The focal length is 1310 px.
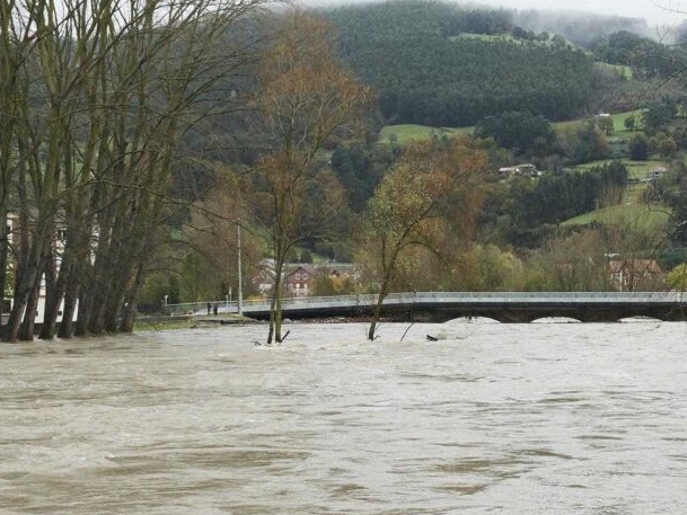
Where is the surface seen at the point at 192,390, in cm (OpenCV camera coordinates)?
(-308, 273, 2709)

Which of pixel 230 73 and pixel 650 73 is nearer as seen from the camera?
pixel 650 73

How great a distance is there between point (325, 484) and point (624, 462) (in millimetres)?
3927

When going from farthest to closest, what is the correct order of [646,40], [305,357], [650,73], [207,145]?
[207,145], [305,357], [646,40], [650,73]

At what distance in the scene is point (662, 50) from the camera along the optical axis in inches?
403

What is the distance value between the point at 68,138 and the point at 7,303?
48.9 feet

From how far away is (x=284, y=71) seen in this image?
4828 cm

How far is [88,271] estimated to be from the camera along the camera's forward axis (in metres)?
48.6

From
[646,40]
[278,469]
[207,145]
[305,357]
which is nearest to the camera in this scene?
[646,40]

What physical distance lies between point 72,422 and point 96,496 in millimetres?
7255

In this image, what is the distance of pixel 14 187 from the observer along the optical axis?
144ft

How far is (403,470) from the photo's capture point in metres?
15.5

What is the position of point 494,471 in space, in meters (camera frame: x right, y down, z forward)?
(1.78, 2.53, 15.32)

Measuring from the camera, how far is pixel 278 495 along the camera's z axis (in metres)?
13.7

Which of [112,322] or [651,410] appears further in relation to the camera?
[112,322]

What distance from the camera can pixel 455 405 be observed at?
24274mm

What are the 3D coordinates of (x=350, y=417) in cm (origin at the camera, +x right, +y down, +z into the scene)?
(11, 267, 2188)

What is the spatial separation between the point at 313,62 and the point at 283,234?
739 centimetres

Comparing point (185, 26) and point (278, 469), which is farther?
point (185, 26)

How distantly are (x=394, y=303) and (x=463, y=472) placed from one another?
64.0 m

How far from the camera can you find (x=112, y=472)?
50.5ft

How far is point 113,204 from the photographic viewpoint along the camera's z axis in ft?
152

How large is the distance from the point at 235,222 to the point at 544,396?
51.4 ft
